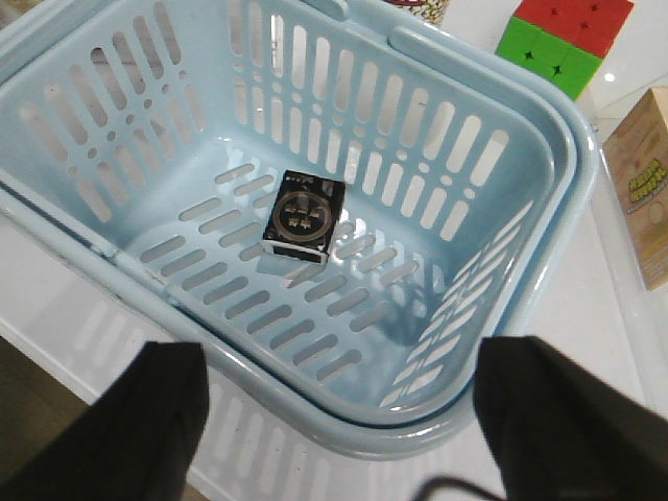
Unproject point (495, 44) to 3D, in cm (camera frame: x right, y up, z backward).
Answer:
(18.2, 21.4, -57.1)

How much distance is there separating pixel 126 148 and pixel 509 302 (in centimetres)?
30.1

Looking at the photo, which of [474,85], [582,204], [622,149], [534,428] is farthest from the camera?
[622,149]

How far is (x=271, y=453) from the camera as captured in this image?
14.60 inches

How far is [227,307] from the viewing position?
409mm

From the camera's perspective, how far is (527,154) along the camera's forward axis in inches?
12.05

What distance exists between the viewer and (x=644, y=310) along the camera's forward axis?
43.6 cm

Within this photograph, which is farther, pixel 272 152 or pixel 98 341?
pixel 272 152

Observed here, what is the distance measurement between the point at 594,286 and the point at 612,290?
15 mm

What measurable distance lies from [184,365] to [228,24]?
340 millimetres

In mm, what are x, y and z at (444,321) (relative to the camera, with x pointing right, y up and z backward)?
(75, -56, -343)

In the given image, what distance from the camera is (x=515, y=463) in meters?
0.088

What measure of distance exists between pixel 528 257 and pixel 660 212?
253mm

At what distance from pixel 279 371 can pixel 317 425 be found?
1.04 inches

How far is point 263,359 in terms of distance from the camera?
0.214m

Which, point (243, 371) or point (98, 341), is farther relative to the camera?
point (98, 341)

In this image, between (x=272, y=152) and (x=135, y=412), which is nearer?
(x=135, y=412)

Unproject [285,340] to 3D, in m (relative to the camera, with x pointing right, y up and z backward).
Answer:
(-0.035, -0.080, -0.400)

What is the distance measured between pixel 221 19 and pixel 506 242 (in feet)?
0.850

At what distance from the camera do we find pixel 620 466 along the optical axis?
0.232ft

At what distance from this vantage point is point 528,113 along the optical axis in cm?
29.8

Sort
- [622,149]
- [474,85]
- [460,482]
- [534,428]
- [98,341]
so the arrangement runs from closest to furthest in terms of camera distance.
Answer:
1. [534,428]
2. [474,85]
3. [460,482]
4. [98,341]
5. [622,149]

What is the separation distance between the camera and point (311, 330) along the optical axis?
1.326ft
